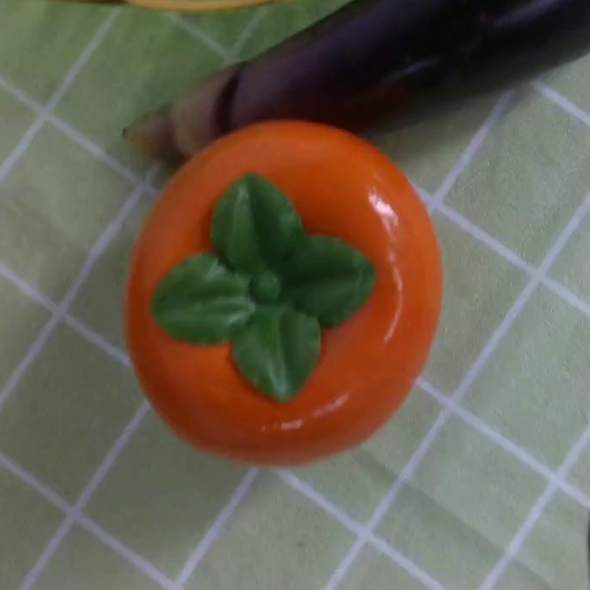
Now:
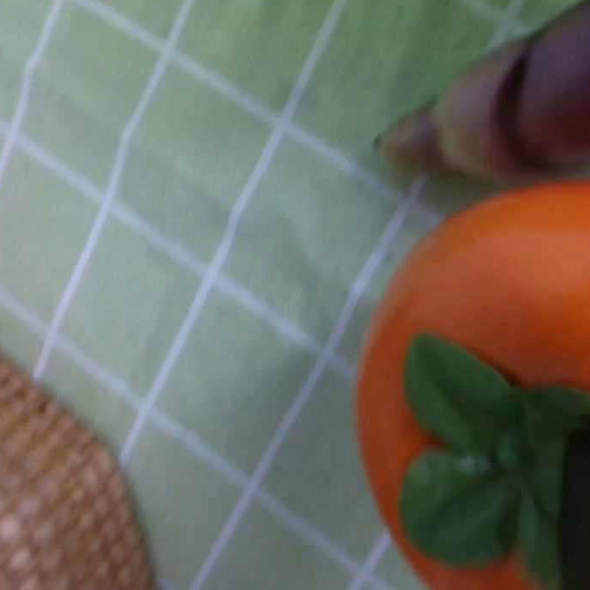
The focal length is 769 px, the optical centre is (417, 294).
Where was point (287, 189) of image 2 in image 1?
[43, 169]
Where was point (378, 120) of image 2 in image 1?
[129, 121]
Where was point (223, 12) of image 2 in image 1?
[3, 20]
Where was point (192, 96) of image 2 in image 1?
out of view
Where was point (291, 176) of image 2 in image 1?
[47, 159]
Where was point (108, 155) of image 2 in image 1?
out of view
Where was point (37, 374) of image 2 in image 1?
out of view
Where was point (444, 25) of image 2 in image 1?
[189, 56]
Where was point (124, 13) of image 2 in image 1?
out of view
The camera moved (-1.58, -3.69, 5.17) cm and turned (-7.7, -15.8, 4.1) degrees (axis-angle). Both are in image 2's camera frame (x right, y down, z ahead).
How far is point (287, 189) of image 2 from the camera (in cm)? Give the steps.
In image 1: (43, 169)
Lens distortion: small
Corrected for the turn = (43, 169) rotated by (7.7, 15.8, -4.1) degrees = (262, 94)
Parallax in y = 94 − 189 = -95 px
Pixels from centre = 94 − 294 = -200 px
Depth = (focal length × move down − pixels from centre × move ahead) / parallax = (769 × (-3.69) − (-200) × 5.17) / (-95) = (-2837.61 − (-1034)) / (-95) = -1803.61 / (-95) = 19.0 cm
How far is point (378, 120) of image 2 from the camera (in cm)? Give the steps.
In image 1: (129, 121)
Lens distortion: small
Corrected for the turn = (129, 121) rotated by (7.7, 15.8, -4.1) degrees = (333, 36)
Parallax in y = 36 − 120 = -84 px
Pixels from centre = 36 − 294 = -258 px
Depth = (focal length × move down − pixels from centre × move ahead) / parallax = (769 × (-3.69) − (-258) × 5.17) / (-84) = (-2837.61 − (-1333.86)) / (-84) = -1503.75 / (-84) = 17.9 cm
